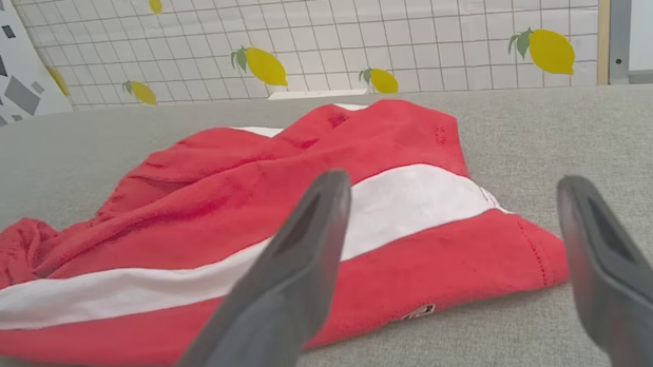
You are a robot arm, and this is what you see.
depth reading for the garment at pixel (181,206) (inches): 12.9
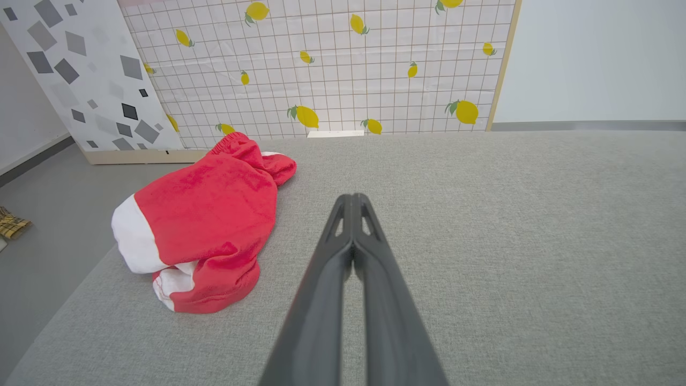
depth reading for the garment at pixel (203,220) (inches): 10.9
